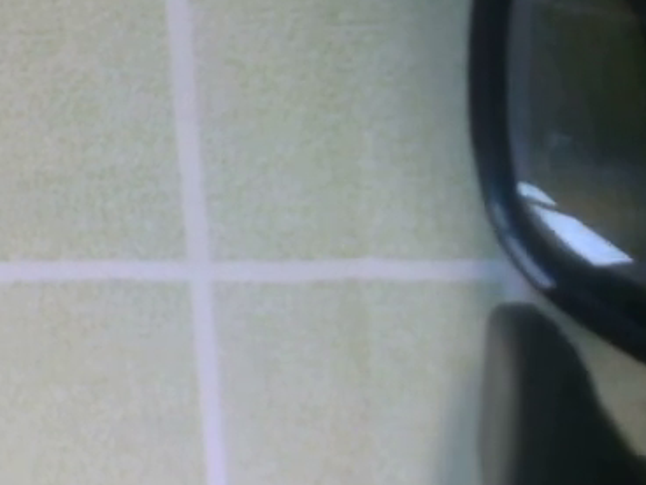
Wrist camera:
Determine whether pixel <109, 231> is located at a distance greater than 10in from the camera.
Answer:
No
Depth estimate for pixel <292, 146>, please.
Answer:
Around 5.6in
Determine the distance from pixel <576, 311> to pixel <28, 55>.
Answer:
Around 3.1in
Depth reading at pixel <28, 55>?
Answer:
Around 5.5in
what is distance of pixel <99, 371> to the camera
Answer:
Around 6.1in
